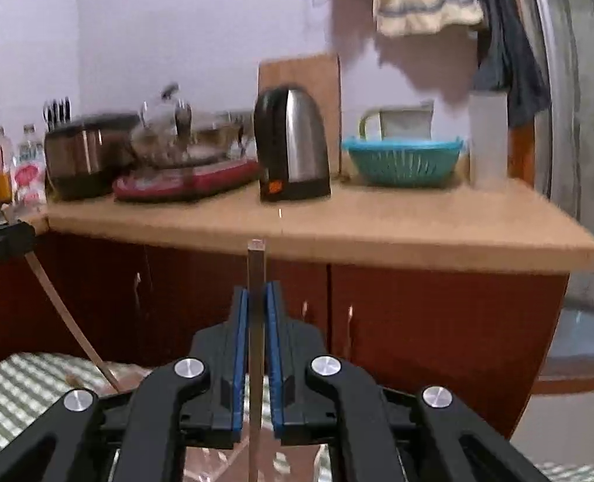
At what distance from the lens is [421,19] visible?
74.8cm

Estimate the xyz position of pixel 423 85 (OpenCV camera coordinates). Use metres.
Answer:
(0.363, -0.418, 0.887)

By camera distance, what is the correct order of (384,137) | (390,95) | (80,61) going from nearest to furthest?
(384,137)
(390,95)
(80,61)

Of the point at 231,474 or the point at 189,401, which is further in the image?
the point at 231,474

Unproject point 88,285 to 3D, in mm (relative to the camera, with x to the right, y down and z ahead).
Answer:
(-505, 119, 771)

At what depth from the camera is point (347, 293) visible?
0.53 m

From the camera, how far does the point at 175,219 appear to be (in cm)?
63.3

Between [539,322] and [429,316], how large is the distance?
0.18 meters

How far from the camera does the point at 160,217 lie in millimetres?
651

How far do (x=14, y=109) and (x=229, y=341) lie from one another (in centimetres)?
154.5

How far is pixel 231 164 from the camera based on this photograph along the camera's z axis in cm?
86.2

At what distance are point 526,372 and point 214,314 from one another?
559 mm

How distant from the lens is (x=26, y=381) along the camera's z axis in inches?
16.50

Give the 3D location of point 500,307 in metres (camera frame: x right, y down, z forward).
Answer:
(0.297, 0.102, 0.455)

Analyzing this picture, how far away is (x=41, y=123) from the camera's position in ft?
3.22

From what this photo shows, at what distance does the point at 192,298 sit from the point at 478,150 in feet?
2.21

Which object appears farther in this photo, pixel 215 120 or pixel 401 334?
pixel 215 120

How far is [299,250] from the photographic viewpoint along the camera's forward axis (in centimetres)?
51.7

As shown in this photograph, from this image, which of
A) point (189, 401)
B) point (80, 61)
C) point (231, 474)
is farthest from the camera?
point (80, 61)

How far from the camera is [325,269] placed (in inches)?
20.97

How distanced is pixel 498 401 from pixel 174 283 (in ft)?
2.06

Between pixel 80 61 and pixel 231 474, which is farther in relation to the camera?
pixel 80 61

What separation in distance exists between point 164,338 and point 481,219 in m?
0.65
